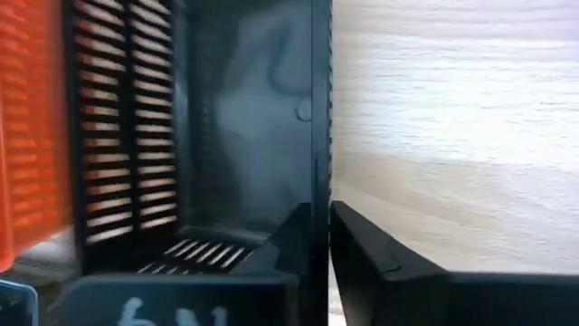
(1) The black basket @ x=245, y=119 is how far from the camera in inches? Round it. Reply in plain English.
Solution: The camera sees the black basket @ x=245, y=119 at a depth of 6 in.
